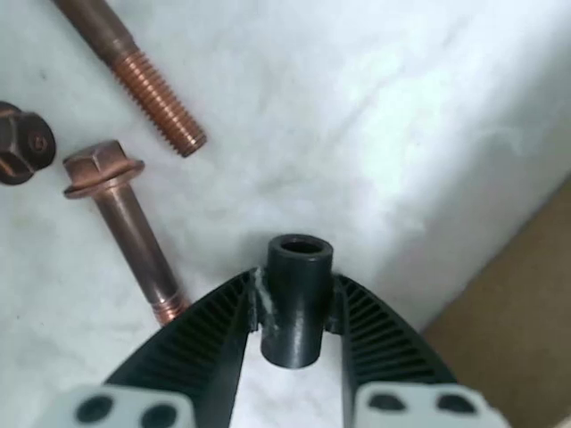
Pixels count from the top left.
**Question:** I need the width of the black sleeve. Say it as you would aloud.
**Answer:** twenty-eight millimetres

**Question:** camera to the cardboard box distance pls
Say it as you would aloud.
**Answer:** one hundred sixteen millimetres

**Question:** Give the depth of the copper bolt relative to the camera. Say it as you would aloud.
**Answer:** one hundred twenty-three millimetres

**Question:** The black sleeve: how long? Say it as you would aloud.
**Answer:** forty-two millimetres

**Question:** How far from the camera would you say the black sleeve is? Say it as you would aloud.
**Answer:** one hundred nineteen millimetres

